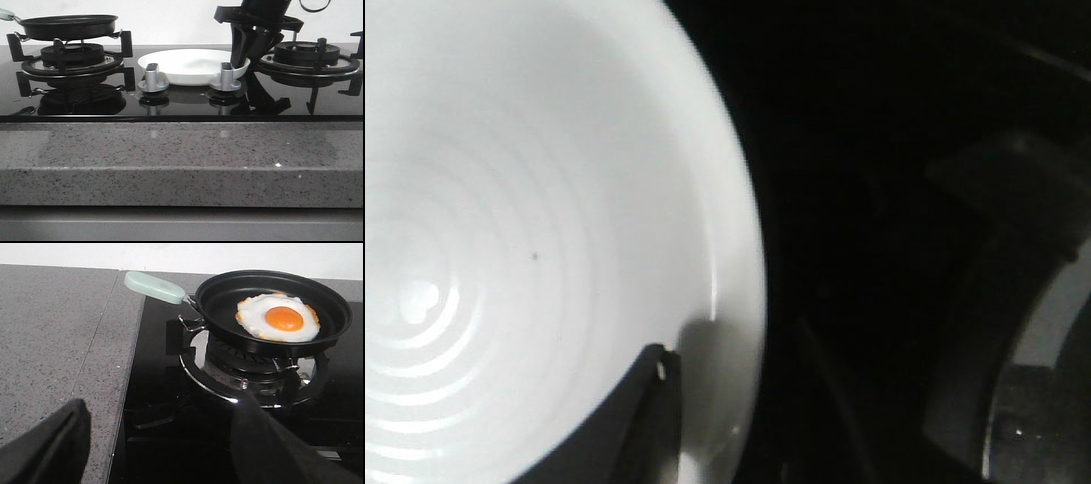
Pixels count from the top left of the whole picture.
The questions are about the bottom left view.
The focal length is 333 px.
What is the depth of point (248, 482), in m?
0.104
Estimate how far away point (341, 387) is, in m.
0.387
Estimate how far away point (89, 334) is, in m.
0.464
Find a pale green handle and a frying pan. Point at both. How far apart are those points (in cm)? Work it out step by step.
Pale green handle: pixel (155, 288), depth ≈ 34.6 cm
Frying pan: pixel (274, 310), depth ≈ 36.9 cm
Offset in the image plane ≈ 13.2 cm
Depth offset = 36.9 − 34.6 = 2.3 cm
Total distance = √(offset in the image plane² + depth offset²) = √(13.2² + 2.3²) = 13.4 cm
